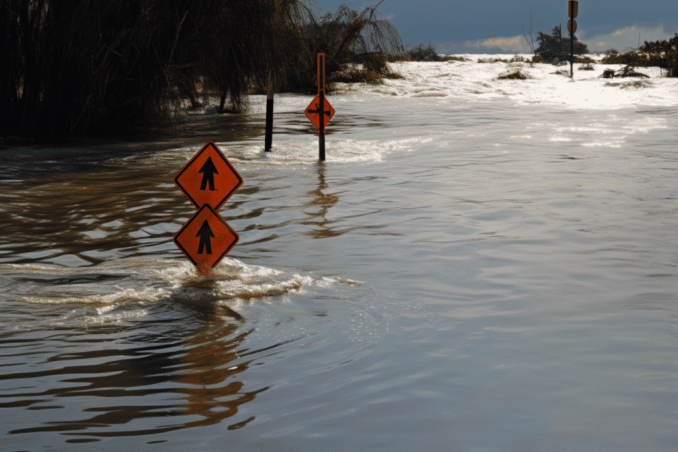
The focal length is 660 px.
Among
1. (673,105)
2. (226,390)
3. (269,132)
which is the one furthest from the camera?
(673,105)

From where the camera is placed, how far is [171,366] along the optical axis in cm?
412

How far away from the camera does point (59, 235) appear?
7629 mm

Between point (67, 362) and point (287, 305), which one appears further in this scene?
point (287, 305)

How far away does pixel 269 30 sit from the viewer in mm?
19234

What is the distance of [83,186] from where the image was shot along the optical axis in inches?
426

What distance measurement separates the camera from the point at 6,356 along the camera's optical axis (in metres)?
4.20

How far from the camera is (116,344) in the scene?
175 inches

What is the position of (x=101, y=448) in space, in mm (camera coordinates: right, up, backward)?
(-1126, -1055, -3150)

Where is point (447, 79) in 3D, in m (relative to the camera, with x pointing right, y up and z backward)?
(6.26, 8.40, -38.16)

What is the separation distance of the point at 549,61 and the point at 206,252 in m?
49.3

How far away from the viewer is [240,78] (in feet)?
70.9

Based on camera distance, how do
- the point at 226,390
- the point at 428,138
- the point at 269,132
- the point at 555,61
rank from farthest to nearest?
the point at 555,61, the point at 428,138, the point at 269,132, the point at 226,390

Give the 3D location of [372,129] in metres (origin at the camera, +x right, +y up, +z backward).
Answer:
(1.00, 2.90, -19.94)

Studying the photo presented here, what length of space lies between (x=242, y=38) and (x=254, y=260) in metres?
13.9

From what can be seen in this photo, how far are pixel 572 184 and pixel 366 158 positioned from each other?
190 inches

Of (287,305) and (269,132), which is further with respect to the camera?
(269,132)

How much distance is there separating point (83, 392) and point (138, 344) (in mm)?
732

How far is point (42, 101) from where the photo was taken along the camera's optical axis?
15836 mm

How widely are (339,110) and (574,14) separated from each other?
1735 centimetres

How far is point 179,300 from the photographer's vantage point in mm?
5414

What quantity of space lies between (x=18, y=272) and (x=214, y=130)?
1421 centimetres

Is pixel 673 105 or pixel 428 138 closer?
pixel 428 138
